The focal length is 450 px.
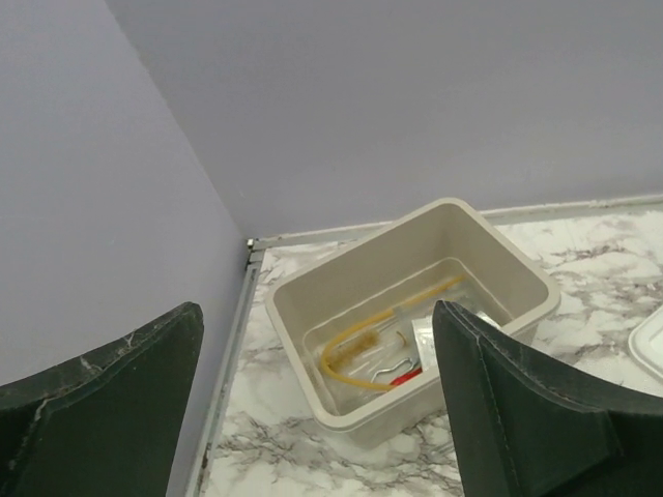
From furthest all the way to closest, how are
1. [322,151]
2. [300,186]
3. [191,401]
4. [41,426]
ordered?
[300,186], [322,151], [191,401], [41,426]

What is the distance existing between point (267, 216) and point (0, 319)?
48.7 cm

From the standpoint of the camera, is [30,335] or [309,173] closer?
[30,335]

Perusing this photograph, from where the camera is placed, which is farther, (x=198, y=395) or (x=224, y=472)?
(x=198, y=395)

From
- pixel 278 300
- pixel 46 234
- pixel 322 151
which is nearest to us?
pixel 46 234

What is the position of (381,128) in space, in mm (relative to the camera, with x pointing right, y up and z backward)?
(76, 179, -670)

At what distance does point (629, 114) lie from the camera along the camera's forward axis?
24.06 inches

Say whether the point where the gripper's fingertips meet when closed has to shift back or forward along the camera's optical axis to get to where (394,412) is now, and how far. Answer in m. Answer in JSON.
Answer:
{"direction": "forward", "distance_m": 0.325}

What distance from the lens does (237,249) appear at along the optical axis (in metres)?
0.846

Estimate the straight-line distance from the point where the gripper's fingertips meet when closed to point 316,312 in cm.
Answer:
47.0

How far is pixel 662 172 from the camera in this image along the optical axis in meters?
0.673

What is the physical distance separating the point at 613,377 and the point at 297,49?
57.3 centimetres

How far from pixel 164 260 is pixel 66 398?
0.580 m

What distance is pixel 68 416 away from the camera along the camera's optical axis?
0.074 metres

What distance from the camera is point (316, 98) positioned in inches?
25.35

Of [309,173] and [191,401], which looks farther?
[309,173]

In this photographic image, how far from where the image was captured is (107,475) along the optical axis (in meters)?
0.087

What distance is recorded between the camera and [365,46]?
1.902 feet

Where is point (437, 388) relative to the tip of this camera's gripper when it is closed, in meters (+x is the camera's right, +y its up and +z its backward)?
(0.119, -0.131, -0.330)

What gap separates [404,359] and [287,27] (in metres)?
0.462

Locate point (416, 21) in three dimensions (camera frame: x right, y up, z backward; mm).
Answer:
(106, 280, -550)

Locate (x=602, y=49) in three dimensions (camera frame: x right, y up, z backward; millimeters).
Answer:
(339, 249, -550)

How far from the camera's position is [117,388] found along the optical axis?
91 millimetres

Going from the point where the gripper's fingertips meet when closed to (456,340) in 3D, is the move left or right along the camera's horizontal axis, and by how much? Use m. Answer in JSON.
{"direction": "right", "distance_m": 0.038}

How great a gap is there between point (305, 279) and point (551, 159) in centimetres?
42.4

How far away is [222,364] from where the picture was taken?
70.3cm

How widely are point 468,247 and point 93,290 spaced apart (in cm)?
46.2
